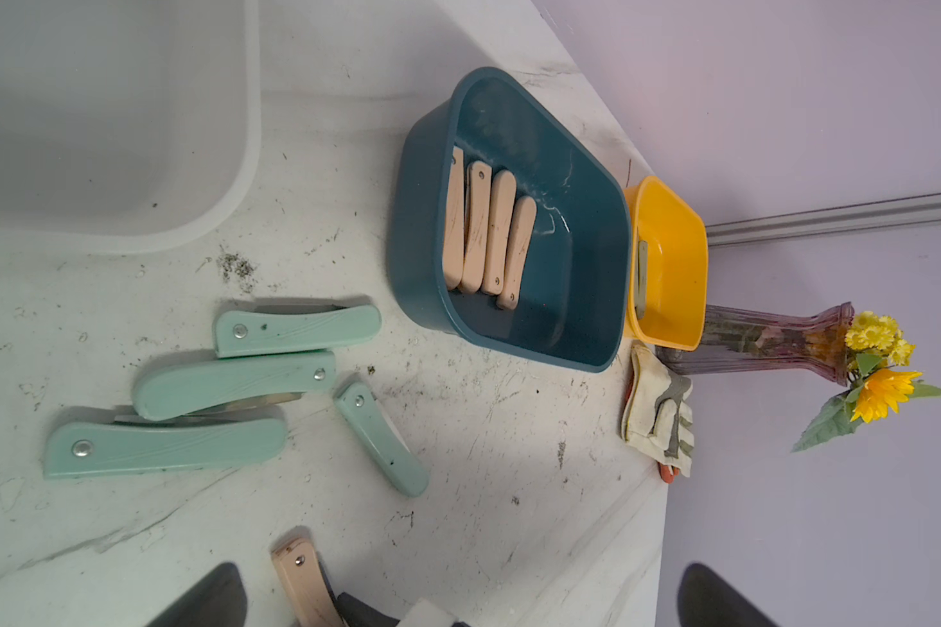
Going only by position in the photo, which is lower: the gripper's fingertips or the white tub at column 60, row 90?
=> the gripper's fingertips
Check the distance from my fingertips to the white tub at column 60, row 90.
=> 0.236 meters
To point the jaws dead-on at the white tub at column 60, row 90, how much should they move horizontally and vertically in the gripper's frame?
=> 0.166 meters to the left, 0.095 meters up
